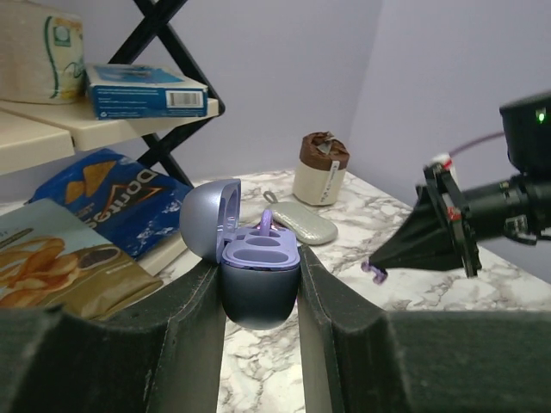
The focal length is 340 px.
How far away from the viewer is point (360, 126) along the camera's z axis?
979 millimetres

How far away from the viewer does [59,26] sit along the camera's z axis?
34.9 centimetres

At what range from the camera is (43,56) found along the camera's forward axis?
0.35 metres

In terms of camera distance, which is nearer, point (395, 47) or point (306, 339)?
point (306, 339)

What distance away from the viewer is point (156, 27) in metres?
0.49

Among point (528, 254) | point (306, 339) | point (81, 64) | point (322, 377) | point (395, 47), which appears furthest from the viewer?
point (395, 47)

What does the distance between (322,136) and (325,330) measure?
70.5 cm

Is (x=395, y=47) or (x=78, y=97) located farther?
(x=395, y=47)

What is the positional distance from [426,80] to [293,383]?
73.3 cm

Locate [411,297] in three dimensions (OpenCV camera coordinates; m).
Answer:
(0.209, 0.136, 0.526)

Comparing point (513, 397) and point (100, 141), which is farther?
point (100, 141)

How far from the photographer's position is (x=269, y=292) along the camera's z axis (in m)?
0.11

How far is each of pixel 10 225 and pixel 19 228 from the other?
0.02 m

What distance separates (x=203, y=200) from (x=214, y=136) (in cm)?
69.3

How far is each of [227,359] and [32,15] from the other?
1.336 feet

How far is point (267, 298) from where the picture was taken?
10.7 centimetres

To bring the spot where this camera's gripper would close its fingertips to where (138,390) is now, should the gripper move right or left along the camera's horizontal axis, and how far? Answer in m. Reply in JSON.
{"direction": "left", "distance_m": 0.018}

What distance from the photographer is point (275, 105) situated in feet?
2.69

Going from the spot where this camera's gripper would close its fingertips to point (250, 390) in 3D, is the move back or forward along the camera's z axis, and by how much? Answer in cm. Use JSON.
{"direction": "forward", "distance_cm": 20.4}

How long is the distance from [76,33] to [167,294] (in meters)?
0.41

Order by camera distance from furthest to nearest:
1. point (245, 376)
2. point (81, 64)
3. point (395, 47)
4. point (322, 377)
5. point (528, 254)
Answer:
point (395, 47), point (528, 254), point (81, 64), point (245, 376), point (322, 377)

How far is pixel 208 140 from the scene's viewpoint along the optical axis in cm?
76.7

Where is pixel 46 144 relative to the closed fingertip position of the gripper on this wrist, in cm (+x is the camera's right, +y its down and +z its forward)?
(-18.3, -7.2, 12.4)

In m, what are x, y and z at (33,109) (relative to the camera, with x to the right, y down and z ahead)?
(-0.249, -0.103, 0.339)

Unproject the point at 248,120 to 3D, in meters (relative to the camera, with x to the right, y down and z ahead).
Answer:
(-0.070, -0.212, 0.798)

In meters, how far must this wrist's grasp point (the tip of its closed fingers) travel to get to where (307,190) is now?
0.59

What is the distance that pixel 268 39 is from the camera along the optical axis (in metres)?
0.72
